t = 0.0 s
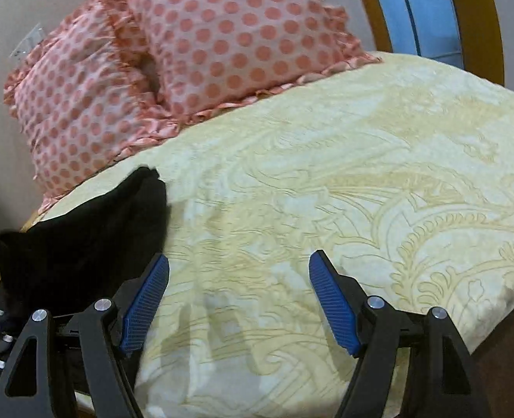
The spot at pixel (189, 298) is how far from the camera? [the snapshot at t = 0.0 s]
13.4 cm

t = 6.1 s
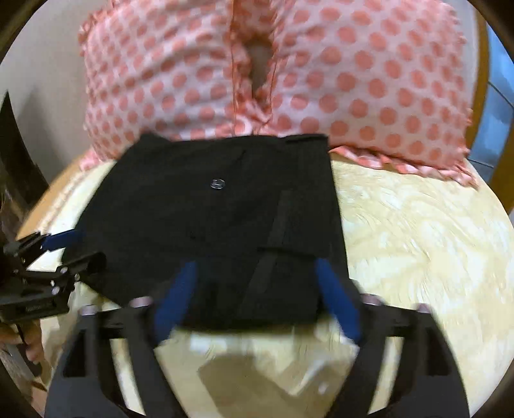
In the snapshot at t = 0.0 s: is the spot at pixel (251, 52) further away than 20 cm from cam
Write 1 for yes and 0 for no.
1

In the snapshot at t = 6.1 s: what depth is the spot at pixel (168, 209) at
20.0 cm

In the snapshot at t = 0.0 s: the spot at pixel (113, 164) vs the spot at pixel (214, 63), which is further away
the spot at pixel (113, 164)

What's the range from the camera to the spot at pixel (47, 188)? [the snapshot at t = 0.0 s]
48.8 cm

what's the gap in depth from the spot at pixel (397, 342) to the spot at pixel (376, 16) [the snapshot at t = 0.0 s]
42.9 cm

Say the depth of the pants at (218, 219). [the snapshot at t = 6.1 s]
18.2 cm

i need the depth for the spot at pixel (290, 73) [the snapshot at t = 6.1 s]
25.0 cm

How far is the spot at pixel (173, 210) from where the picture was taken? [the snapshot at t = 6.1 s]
19.7 cm

